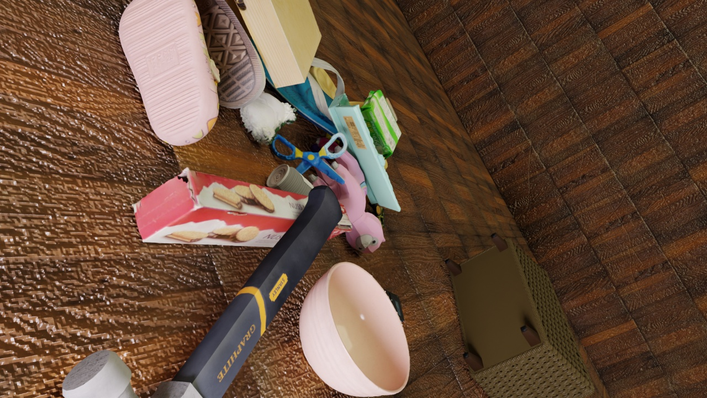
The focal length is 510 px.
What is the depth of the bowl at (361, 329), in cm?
56.9
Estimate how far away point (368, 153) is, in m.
0.799
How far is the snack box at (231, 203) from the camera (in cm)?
54.7
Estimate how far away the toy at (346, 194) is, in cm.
79.0
